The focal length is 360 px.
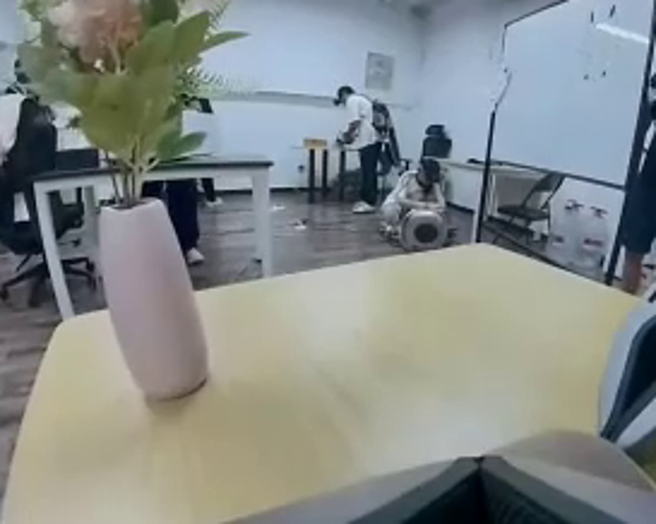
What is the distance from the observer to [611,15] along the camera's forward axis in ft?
3.400

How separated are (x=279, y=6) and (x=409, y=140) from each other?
2805 mm

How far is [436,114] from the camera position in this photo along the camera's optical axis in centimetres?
516.0

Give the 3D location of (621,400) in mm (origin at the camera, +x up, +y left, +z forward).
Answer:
(-79, -155, 146)

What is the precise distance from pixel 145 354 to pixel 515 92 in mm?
2223

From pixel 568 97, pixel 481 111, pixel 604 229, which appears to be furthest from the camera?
pixel 481 111

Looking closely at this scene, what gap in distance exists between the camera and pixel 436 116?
516.5cm

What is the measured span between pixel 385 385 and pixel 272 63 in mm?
5631

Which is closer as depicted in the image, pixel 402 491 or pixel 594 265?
pixel 402 491

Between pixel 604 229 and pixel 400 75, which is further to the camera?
pixel 400 75

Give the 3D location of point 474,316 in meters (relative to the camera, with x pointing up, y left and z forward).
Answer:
(-0.055, -0.145, 0.345)

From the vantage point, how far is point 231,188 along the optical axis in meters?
5.580

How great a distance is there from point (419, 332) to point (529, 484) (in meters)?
0.253

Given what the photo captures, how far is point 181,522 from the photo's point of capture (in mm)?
166

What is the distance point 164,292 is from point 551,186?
3336 mm

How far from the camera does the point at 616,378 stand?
15.7 centimetres

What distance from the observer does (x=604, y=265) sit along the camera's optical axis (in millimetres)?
2595

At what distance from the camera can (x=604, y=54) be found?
1104mm

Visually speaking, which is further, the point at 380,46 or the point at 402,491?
the point at 380,46

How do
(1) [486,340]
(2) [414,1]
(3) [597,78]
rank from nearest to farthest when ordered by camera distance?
(1) [486,340] → (3) [597,78] → (2) [414,1]

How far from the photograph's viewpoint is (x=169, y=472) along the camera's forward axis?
0.198m

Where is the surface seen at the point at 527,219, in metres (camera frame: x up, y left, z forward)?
(0.410, -1.746, 2.906)

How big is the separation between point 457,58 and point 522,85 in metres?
3.437
